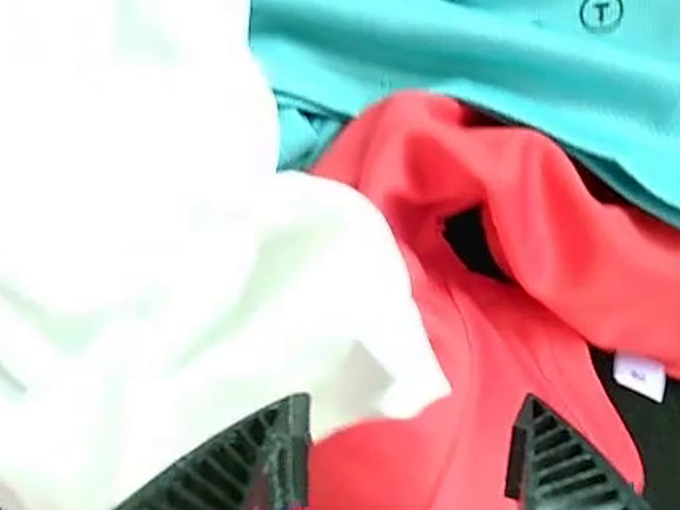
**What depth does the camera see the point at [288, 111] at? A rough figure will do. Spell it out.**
Twenty-seven centimetres

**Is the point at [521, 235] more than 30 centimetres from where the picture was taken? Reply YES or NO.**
NO

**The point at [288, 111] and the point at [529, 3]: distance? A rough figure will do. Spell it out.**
Nine centimetres

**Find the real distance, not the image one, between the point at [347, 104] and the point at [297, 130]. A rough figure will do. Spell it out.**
Two centimetres

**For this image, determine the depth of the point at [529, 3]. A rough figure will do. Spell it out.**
Twenty-five centimetres

